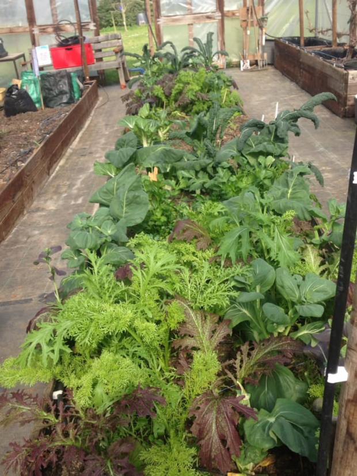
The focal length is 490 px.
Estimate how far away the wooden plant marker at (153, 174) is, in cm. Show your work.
Edges: (155, 166), (155, 181)
Real span parallel to the image plane ≈ 11.6 cm
Span in pixels = 181 - 166 = 15 px
Distance from the camera = focal length * real span / span in pixels = 490 * 11.6 / 15 = 378.9 cm
